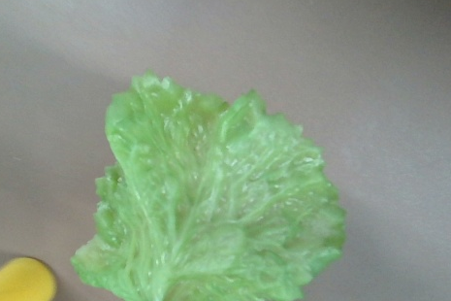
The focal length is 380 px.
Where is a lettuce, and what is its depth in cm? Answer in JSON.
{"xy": [219, 217], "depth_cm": 14.7}
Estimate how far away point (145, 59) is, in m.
0.276
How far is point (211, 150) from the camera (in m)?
0.144
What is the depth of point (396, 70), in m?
0.266
